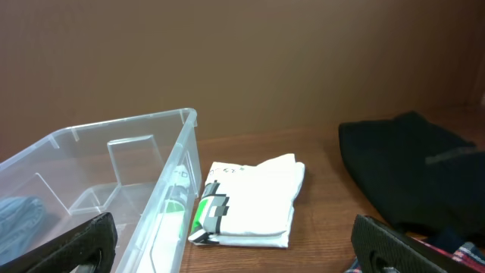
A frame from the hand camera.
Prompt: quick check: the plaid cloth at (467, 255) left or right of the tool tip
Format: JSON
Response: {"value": "right"}

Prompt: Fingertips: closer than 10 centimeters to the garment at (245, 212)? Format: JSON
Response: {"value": false}

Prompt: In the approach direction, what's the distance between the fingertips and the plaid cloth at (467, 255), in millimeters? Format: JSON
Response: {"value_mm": 85}

